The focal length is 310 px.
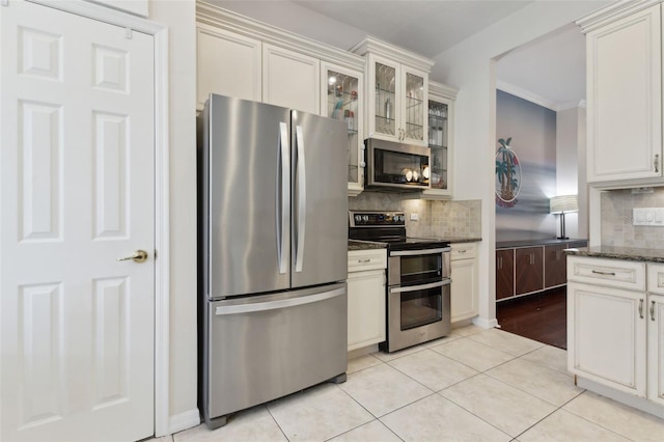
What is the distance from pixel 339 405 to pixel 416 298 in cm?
120

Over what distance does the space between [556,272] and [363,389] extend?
408 cm

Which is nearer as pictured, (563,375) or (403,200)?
(563,375)

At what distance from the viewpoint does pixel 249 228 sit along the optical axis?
1787 mm

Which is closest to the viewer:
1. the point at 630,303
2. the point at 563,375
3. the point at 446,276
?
the point at 630,303

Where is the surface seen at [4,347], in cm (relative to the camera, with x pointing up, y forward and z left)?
(-54, 135, 140)

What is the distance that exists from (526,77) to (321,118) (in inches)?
159

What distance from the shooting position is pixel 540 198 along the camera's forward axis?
526 cm

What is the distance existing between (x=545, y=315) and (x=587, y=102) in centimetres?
257

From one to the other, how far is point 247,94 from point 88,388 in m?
2.04

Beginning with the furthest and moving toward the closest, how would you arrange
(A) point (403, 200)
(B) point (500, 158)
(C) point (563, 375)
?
(B) point (500, 158) → (A) point (403, 200) → (C) point (563, 375)

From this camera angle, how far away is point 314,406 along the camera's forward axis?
6.34 ft

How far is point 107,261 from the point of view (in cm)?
155

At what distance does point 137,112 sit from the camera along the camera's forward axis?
1611 mm

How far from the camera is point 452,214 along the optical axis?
3666 millimetres

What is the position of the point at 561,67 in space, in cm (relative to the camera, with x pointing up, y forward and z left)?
(206, 423, -309)

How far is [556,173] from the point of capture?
5.52m

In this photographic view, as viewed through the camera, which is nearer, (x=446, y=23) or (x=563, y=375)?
(x=563, y=375)

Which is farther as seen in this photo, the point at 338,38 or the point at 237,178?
the point at 338,38

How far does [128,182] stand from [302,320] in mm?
1246

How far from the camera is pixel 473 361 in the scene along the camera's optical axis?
2.53 m

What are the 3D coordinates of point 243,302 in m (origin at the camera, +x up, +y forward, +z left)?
(-0.46, 1.77, 0.50)

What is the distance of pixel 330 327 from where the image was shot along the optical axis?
2121 millimetres
